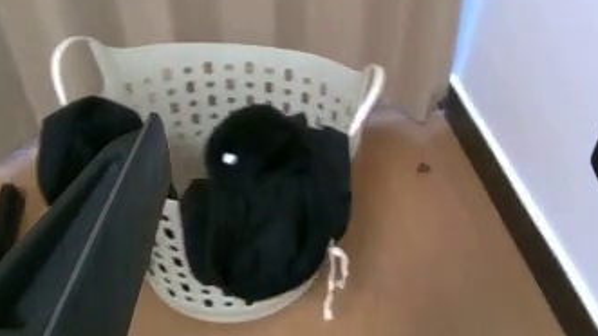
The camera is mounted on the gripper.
between the point at (308, 156) and the point at (355, 298) which is further from camera

the point at (355, 298)

Which one's further back, the point at (353, 136) or the point at (526, 40)?

the point at (526, 40)

The point at (486, 203) is how far from the camera, in cm?

116 centimeters

Estimate the camera's range to the point at (282, 46). Use cm.

114 centimeters

Please estimate how far the point at (282, 46) lies from the point at (526, 40). Use cm.

45 centimeters

The point at (355, 298) from the point at (308, 156), distance, in cm?

38 centimeters

What's the distance to the point at (58, 8) from the camera position, in cm?

101 centimeters

Distance between the point at (353, 136) and the point at (58, 8) please
Use cm.

59 centimeters

